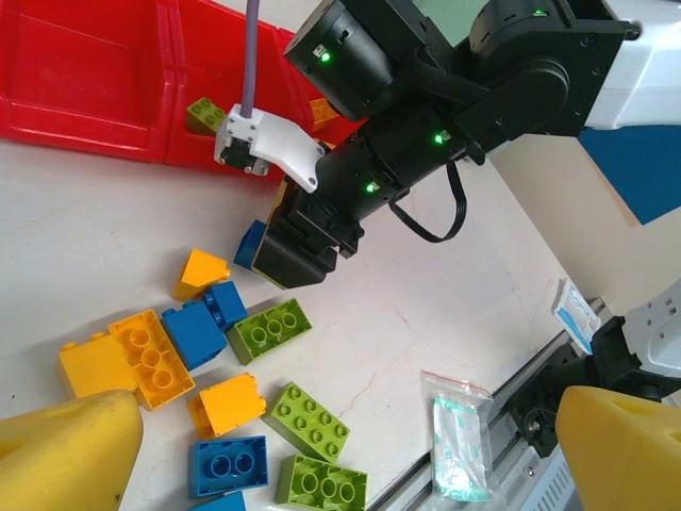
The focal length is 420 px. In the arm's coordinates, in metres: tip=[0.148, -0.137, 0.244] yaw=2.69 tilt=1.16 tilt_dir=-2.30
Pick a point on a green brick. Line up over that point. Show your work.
Green brick: pixel (202, 112)
Spot straight below the gripper: (142, 503)
Offset right in the image ≈ -0.038 m (as if seen from straight overhead; perspective puts the point's pixel right of the landing spot)
Offset up in the image ≈ 0.330 m
Image right, in the arm's axes = (cos(yaw), sin(yaw)) = (cos(2.69), sin(2.69)) = (-0.900, 0.436)
Image up, in the arm's axes = (-sin(yaw), cos(yaw)) = (-0.436, -0.900)
Move = offset right × image right + offset up × image up = -0.038 × (-0.900, 0.436) + 0.330 × (-0.436, -0.900) = (-0.110, -0.314) m
Target = tip + move = (0.148, -0.137) + (-0.110, -0.314) = (0.038, -0.451) m
Length of the move = √((-0.110)² + (-0.314)²) = 0.333 m
Lined up to begin with (within 0.02 m)? 0.333 ≥ 0.02, so no
